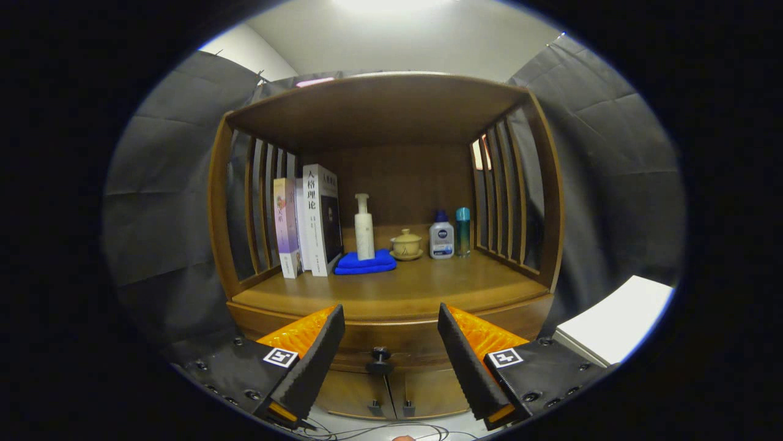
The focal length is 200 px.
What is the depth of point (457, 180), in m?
0.568
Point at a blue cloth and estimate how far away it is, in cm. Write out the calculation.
Pixel: (382, 264)
Endpoints: (336, 265), (394, 259)
Apparent span = √((394 - 336)² + (265 - 259)²) = 58 px
Actual span ≈ 12.7 cm
Depth = focal length × actual span / apparent span = 200 × 12.7 / 58 = 43.8 cm
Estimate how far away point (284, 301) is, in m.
0.271
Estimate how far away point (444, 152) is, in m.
0.559
